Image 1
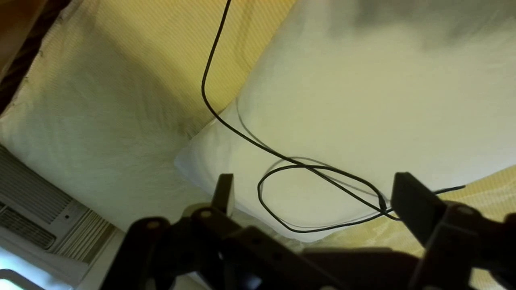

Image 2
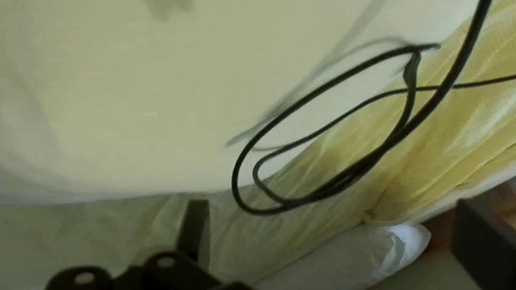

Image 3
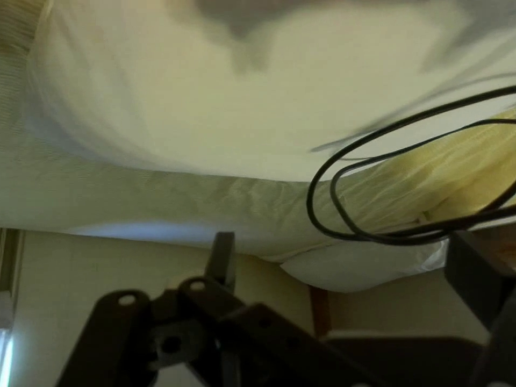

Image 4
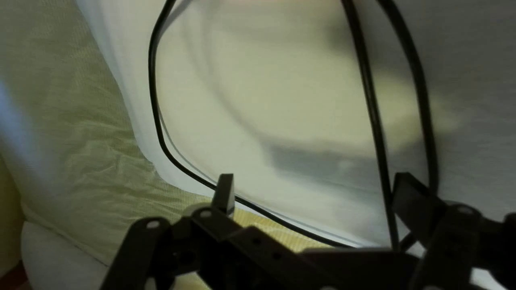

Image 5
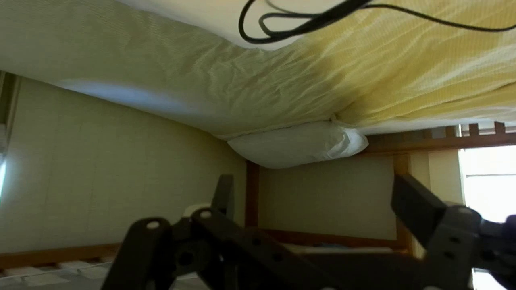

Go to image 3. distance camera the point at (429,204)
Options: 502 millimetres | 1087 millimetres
1087 millimetres
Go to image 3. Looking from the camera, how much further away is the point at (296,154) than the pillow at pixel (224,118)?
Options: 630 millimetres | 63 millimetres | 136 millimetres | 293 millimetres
63 millimetres
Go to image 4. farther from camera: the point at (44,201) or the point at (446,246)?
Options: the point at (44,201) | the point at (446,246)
the point at (44,201)
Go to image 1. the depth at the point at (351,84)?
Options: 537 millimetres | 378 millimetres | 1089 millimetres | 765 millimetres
378 millimetres
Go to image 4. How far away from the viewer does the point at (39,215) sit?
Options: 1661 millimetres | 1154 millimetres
1154 millimetres
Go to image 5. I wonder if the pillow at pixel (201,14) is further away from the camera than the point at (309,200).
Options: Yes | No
No
